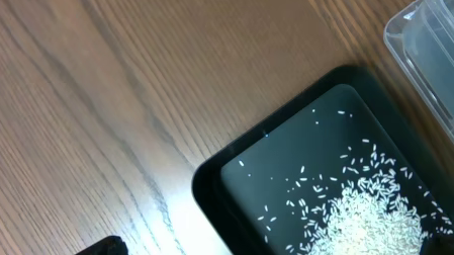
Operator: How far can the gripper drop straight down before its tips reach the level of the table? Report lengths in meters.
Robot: 0.23 m.
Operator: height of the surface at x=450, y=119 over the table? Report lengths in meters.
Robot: 0.00 m.
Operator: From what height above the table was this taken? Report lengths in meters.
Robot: 0.33 m.
